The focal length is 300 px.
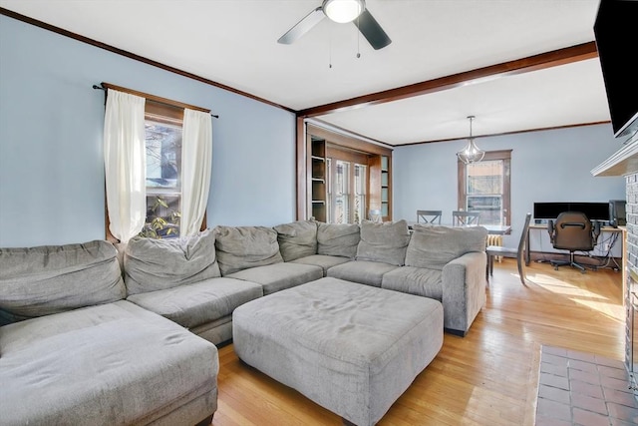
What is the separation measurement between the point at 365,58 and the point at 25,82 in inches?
107

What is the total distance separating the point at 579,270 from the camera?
503 centimetres

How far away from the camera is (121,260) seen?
2.57m

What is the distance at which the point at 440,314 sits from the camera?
2191 millimetres

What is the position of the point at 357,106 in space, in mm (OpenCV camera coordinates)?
(516, -1434, 4094)

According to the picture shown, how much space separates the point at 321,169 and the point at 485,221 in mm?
3864

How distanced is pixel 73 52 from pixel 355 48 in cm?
232

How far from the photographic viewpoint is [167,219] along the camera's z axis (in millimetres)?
3266

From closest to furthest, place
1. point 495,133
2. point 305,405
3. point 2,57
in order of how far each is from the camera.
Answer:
1. point 305,405
2. point 2,57
3. point 495,133

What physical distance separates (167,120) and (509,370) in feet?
12.0

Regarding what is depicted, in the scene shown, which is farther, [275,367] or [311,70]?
[311,70]

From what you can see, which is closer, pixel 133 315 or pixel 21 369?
pixel 21 369

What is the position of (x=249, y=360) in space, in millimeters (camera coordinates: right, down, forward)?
(-463, 986, 2035)

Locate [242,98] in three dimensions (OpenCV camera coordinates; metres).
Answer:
(-0.95, -1.43, 3.80)

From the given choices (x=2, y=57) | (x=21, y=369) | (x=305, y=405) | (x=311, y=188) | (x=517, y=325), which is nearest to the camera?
(x=21, y=369)

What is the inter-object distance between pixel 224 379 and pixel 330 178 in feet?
13.4

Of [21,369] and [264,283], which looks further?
[264,283]

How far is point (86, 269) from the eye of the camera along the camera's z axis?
222 cm

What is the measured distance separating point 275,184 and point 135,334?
289 cm

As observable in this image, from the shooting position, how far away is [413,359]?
1.81 meters

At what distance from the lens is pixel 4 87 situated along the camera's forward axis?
2.15 metres

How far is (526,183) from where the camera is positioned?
19.6ft

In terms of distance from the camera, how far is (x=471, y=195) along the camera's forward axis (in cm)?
665
